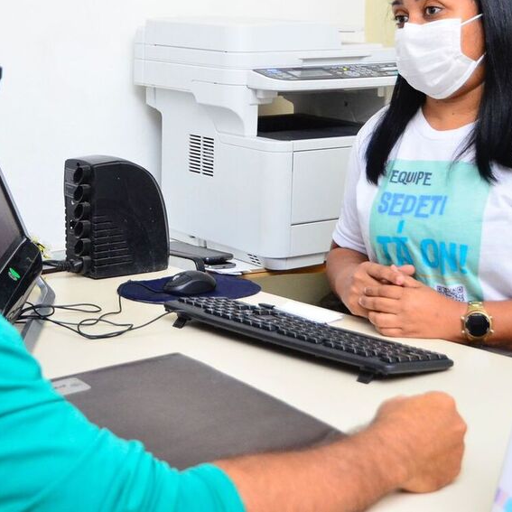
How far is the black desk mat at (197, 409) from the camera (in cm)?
113.1
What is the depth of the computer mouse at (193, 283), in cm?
175.6
